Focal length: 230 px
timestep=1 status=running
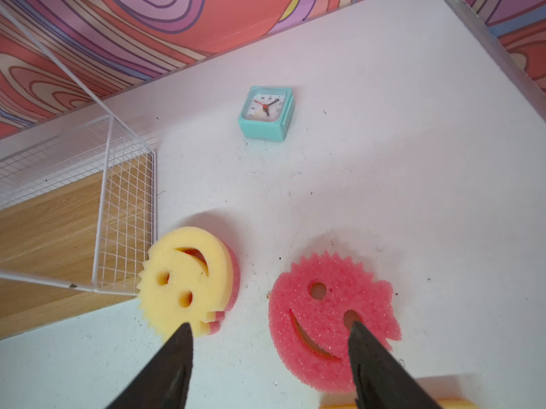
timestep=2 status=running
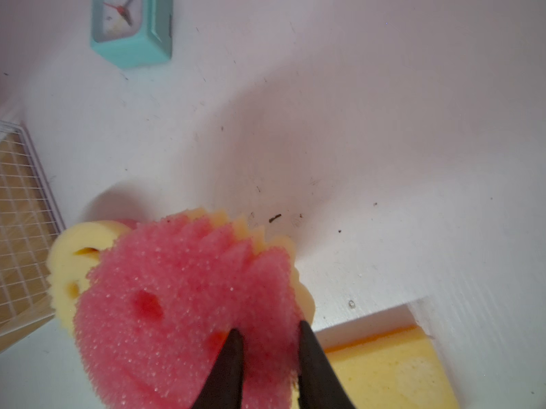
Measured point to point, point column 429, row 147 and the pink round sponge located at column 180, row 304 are 177 millimetres apart.
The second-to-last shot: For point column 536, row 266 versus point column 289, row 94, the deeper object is point column 289, row 94.
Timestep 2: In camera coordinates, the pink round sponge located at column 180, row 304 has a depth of 92 millimetres.
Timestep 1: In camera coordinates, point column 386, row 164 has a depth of 262 millimetres.
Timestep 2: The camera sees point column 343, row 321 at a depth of 176 millimetres.
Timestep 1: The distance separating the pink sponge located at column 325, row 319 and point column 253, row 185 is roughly 164 millimetres.
